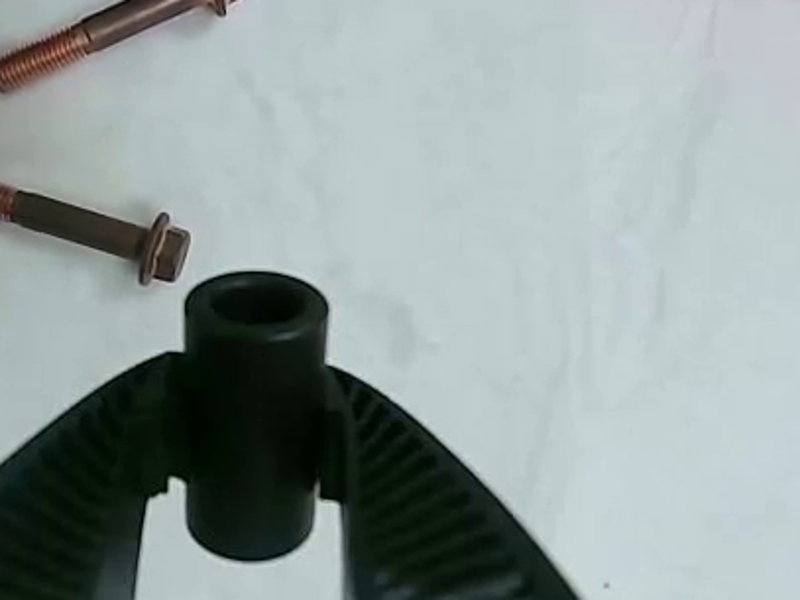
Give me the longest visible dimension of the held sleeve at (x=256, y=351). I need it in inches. It's 1.8 inches long.
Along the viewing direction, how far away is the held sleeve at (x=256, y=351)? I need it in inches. Estimated at 4.8 inches.
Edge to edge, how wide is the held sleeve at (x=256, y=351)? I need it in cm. About 2.4 centimeters.
